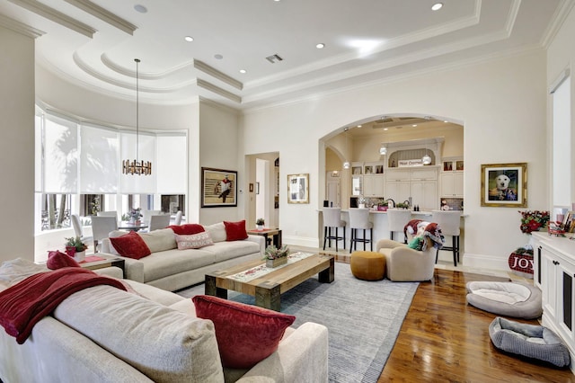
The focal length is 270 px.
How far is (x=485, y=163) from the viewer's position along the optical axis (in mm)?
4949

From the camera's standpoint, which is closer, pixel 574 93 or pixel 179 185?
pixel 574 93

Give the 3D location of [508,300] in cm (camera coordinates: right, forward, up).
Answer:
(262, 324, -129)

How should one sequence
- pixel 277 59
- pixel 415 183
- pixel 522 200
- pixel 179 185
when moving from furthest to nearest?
pixel 415 183
pixel 179 185
pixel 277 59
pixel 522 200

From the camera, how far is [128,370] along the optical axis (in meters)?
0.90

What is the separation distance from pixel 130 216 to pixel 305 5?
5089mm

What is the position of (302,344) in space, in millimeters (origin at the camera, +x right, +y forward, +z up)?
(77, 1433, -801)

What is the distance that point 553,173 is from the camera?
4.15 metres

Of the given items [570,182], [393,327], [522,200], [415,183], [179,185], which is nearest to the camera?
[393,327]

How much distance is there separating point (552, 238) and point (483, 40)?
11.6 feet

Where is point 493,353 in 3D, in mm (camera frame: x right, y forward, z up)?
(1788, 2377, -1406)

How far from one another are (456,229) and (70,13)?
6959 millimetres

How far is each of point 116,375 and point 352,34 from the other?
526cm

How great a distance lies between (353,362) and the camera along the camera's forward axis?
2.24 m

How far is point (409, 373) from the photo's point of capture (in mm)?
2123

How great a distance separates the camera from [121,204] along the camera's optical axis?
6.92 m

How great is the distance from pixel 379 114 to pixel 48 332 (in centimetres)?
619

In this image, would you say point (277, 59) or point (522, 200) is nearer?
point (522, 200)

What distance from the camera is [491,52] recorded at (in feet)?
15.9

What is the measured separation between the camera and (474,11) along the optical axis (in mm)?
4008

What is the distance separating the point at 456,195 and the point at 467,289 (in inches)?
207

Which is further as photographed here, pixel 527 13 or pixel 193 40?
pixel 193 40

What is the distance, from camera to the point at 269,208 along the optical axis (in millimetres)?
10102
